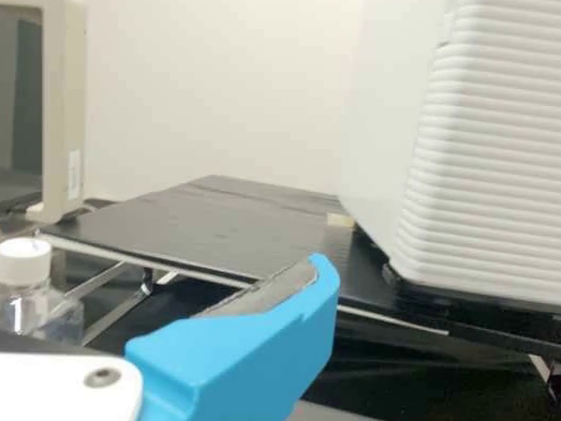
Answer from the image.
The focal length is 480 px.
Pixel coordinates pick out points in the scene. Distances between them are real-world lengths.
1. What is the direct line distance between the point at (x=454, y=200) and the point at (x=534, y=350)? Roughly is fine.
It's about 0.15 metres.
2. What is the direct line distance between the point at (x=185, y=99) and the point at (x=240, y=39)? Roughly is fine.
It's about 0.18 metres.
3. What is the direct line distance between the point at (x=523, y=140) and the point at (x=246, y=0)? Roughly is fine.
It's about 0.86 metres.
